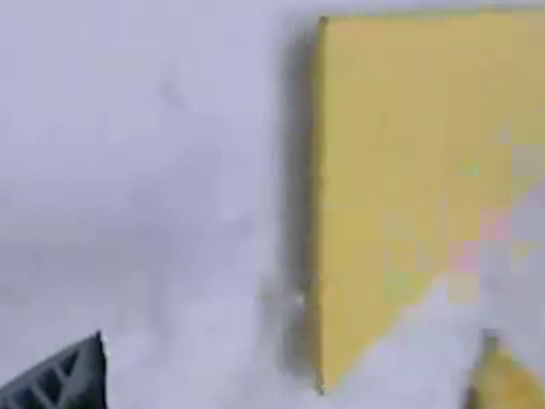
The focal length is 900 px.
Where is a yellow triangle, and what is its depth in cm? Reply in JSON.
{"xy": [445, 113], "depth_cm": 16.0}
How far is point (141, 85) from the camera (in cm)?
16.9
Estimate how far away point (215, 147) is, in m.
0.170
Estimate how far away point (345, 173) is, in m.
0.161
